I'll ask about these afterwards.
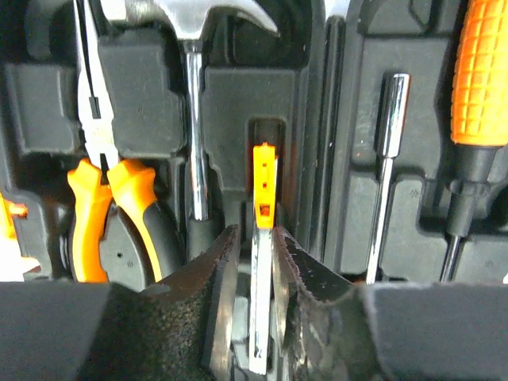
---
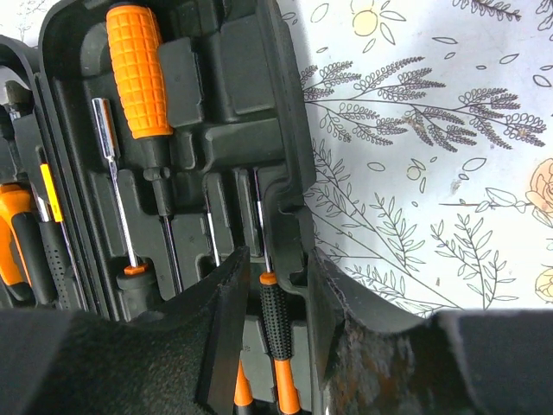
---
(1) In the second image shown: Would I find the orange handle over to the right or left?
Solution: Left.
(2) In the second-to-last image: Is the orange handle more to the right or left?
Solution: Right.
